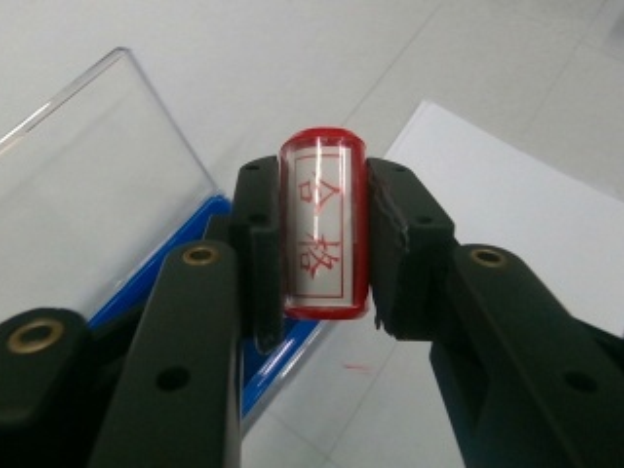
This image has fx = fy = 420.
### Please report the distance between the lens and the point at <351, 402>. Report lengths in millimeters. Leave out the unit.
199

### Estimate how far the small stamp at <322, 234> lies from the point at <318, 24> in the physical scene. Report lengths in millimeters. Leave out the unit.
231

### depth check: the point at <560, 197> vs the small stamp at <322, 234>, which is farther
point at <560, 197>

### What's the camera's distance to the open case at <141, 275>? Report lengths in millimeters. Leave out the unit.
196

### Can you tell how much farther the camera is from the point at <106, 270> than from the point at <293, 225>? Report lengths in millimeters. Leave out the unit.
112

